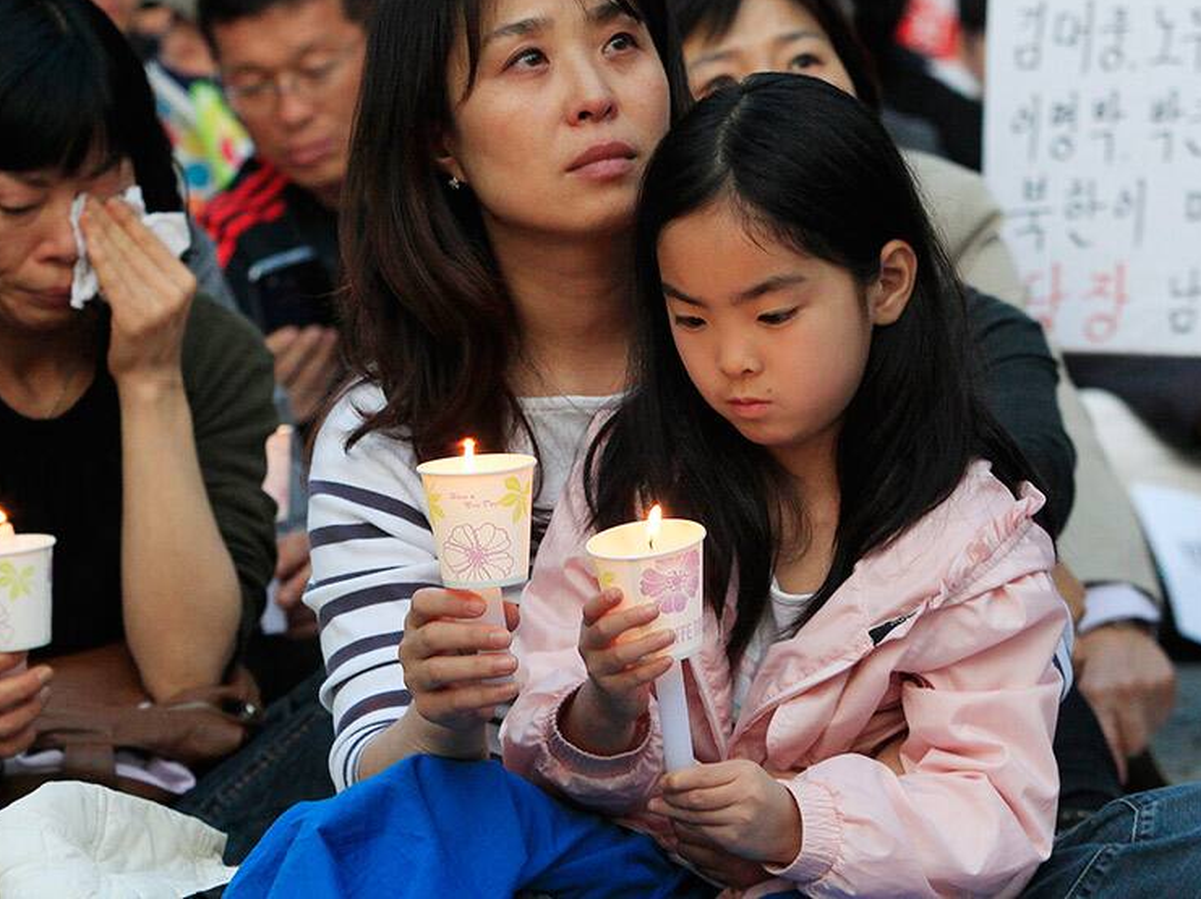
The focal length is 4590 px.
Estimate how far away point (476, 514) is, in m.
4.71
